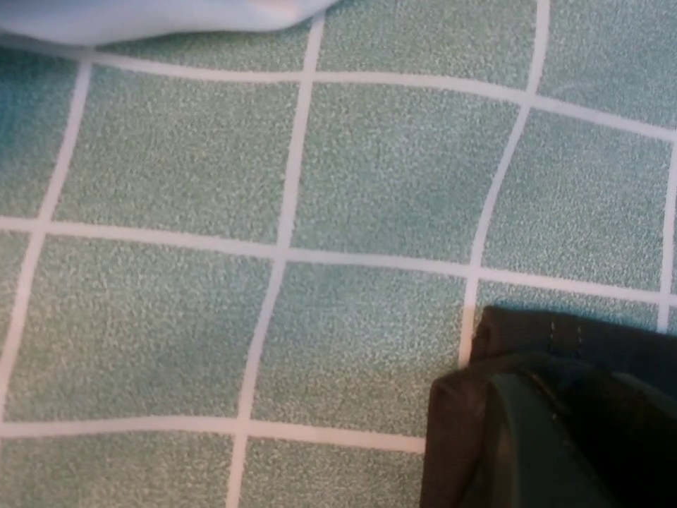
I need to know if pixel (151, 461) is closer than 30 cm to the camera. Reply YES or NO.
YES.
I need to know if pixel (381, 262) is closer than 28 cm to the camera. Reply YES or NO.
YES.
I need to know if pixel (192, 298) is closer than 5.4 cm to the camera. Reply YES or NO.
NO.
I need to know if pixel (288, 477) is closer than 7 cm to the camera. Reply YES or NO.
NO.
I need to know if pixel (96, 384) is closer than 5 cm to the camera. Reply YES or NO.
NO.
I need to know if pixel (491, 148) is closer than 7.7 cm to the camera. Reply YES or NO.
NO.
